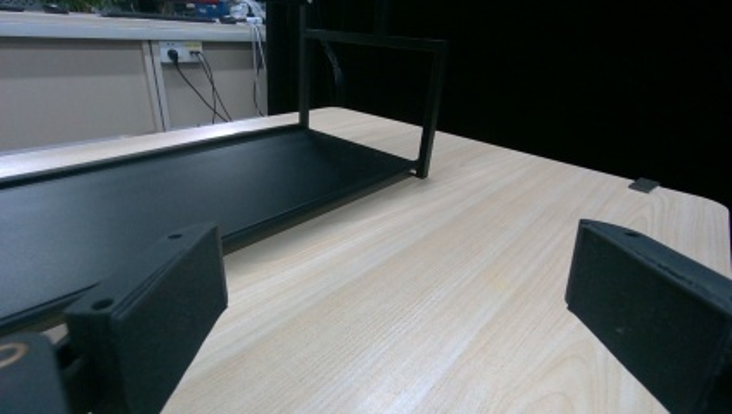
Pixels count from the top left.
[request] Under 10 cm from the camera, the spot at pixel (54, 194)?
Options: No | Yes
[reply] No
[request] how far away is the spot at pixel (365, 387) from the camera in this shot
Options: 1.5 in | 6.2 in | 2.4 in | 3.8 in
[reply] 6.2 in
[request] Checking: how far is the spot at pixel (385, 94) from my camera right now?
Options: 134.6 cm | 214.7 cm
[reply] 134.6 cm
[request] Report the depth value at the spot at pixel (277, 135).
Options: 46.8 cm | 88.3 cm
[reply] 46.8 cm
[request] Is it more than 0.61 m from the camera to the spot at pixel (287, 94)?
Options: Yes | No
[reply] Yes
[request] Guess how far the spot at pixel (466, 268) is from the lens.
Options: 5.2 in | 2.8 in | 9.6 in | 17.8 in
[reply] 9.6 in
